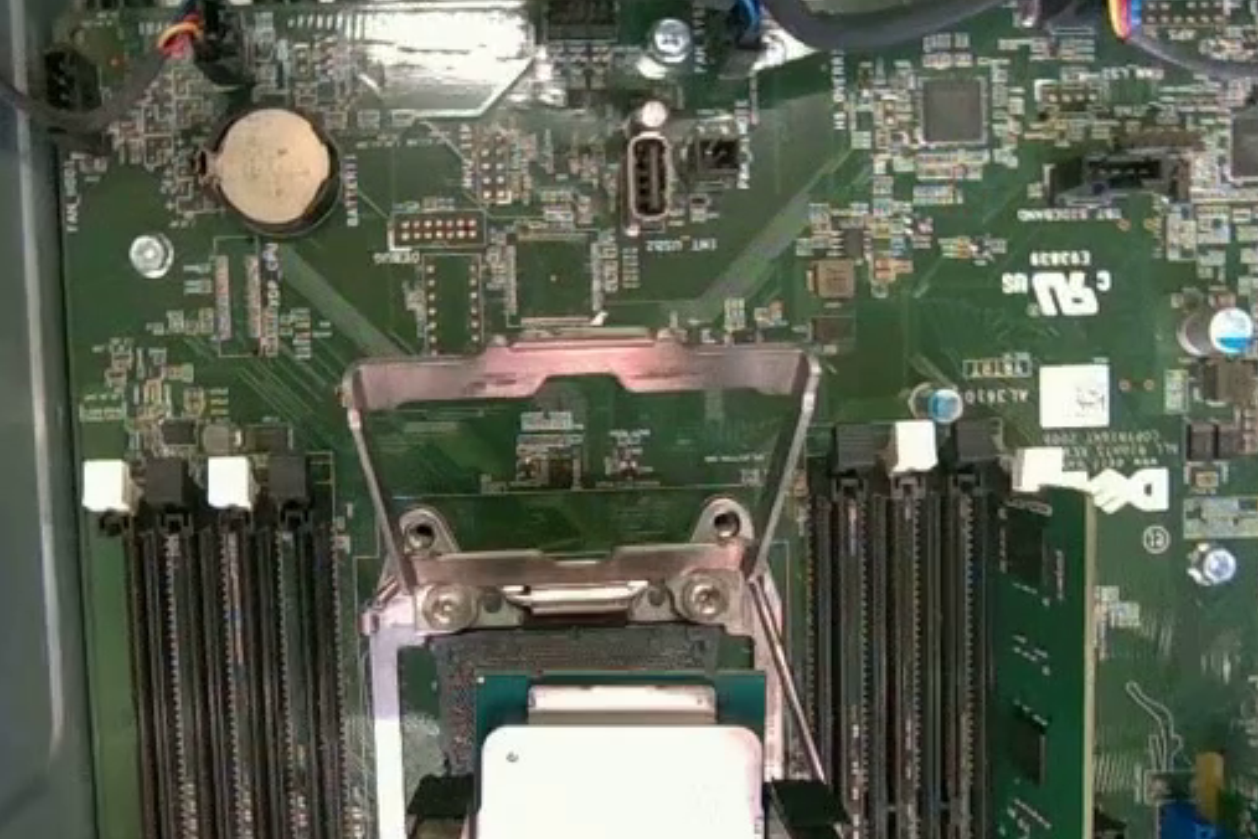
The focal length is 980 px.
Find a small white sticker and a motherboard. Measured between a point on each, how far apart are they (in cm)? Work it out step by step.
Small white sticker: pixel (1075, 390), depth ≈ 18.4 cm
Motherboard: pixel (552, 333), depth ≈ 18.1 cm
Gap across the image ≈ 9.9 cm
Depth gap = 18.4 − 18.1 = 0.3 cm
Distance = √(gap across the image² + depth gap²) = √(9.9² + 0.3²) = 9.9 cm
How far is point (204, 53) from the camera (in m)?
0.163
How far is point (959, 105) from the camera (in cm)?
18.0
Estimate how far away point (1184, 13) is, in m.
0.181
